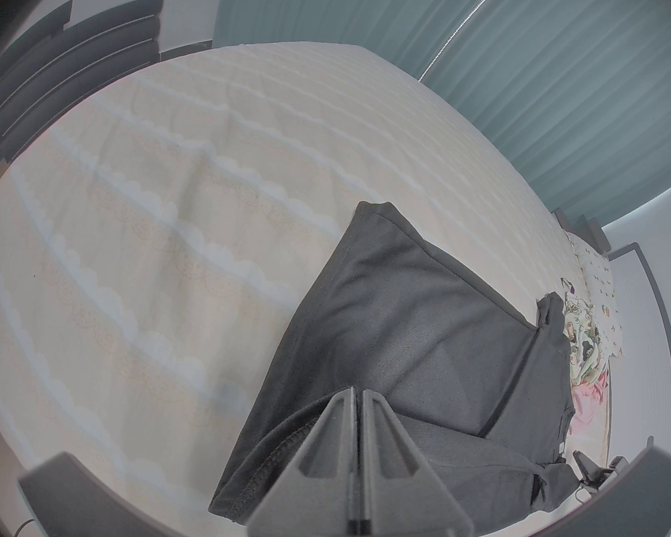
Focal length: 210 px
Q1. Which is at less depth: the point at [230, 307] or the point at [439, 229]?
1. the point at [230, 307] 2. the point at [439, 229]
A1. 1.

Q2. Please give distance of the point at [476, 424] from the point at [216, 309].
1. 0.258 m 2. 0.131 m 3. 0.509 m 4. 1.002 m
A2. 1.

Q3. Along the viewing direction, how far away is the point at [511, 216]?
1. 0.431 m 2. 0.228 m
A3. 1.

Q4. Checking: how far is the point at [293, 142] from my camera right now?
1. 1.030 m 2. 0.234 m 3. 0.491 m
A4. 2.

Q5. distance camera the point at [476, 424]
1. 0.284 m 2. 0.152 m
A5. 2.

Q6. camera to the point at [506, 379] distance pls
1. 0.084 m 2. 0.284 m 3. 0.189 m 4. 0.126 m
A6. 3.

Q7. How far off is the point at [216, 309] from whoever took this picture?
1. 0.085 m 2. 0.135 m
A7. 2.

